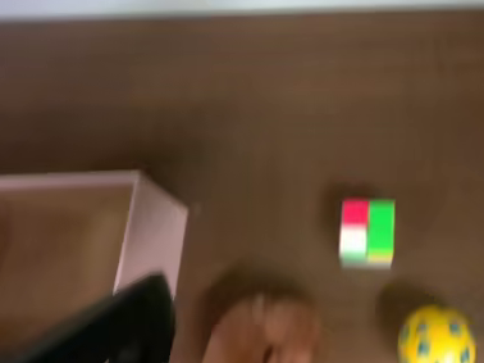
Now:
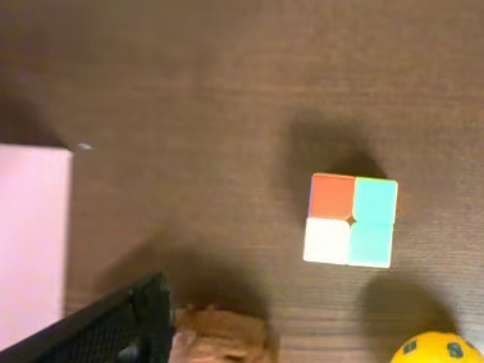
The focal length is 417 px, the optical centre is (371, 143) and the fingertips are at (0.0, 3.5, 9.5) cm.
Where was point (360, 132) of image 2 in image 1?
[371, 190]
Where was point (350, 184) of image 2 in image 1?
[366, 205]
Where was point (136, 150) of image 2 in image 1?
[231, 205]
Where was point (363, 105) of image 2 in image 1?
[372, 174]
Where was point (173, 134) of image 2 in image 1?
[254, 195]
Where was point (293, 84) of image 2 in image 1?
[328, 164]
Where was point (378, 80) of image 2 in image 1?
[381, 159]
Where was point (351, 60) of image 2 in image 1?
[364, 149]
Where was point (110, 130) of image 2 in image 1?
[216, 194]
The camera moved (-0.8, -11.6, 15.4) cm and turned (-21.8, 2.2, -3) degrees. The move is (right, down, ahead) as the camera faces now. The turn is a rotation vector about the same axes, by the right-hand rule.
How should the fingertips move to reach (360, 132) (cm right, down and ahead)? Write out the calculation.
Match in image 1: (371, 190)
Lens distortion: small
With the camera's turn undone = (371, 190) rotated by (21.8, -2.2, 3) degrees = (356, 28)
Disparity in y = 28 − 132 = -104 px
Pixels from centre = 28 − 143 = -115 px
Depth = (focal length × move down − pixels from centre × move ahead) ÷ disparity = (417 × (-11.6) − (-115) × 15.4) ÷ (-104) = (-4837.2 − (-1771)) ÷ (-104) = -3066.2 ÷ (-104) = 29.5 cm
Right of the camera = (x − centre x) × depth ÷ focal length = (360 − 371) × 29.5 ÷ 417 = -0.8 cm
Down from the camera = (y − centre y) × depth ÷ focal length = (132 − 143) × 29.5 ÷ 417 = -0.8 cm
From the fingertips = (right, down, depth) − fingertips = (-0.8, -0.8, 29.5) − (0.0, 3.5, 9.5) = (-0.8, -4.3, 20.0) cm
Between the fingers? no
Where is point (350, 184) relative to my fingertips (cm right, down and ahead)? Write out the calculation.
Match in image 1: (366, 205)
Lens distortion: small
With the camera's turn undone = (366, 205) rotated by (21.8, -2.2, 3) degrees = (351, 43)
Disparity in y = 43 − 184 = -141 px
Pixels from centre = 43 − 143 = -100 px
Depth = (focal length × move down − pixels from centre × move ahead) ÷ disparity = (417 × (-11.6) − (-100) × 15.4) ÷ (-141) = (-4837.2 − (-1540)) ÷ (-141) = -3297.2 ÷ (-141) = 23.4 cm
Right of the camera = (x − centre x) × depth ÷ focal length = (350 − 371) × 23.4 ÷ 417 = -1.2 cm
Down from the camera = (y − centre y) × depth ÷ focal length = (184 − 143) × 23.4 ÷ 417 = 2.3 cm
From the fingertips = (right, down, depth) − fingertips = (-1.2, 2.3, 23.4) − (0.0, 3.5, 9.5) = (-1.2, -1.2, 13.9) cm
Between the fingers? no
